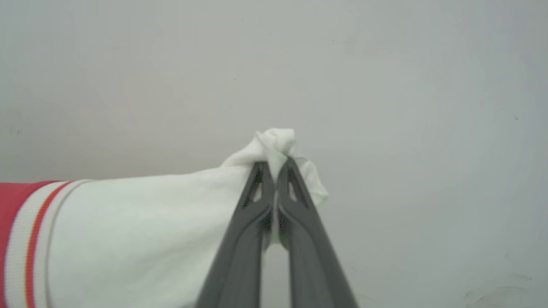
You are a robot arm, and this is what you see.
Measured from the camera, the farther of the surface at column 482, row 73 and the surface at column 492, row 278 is the surface at column 492, row 278.
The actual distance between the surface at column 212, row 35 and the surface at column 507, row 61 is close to 13.0 in.
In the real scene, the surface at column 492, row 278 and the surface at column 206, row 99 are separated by 18.7 in, point to point.
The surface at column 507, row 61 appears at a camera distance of 11.8 in.
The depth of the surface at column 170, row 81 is 13.8 in.
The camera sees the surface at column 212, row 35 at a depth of 12.8 in.
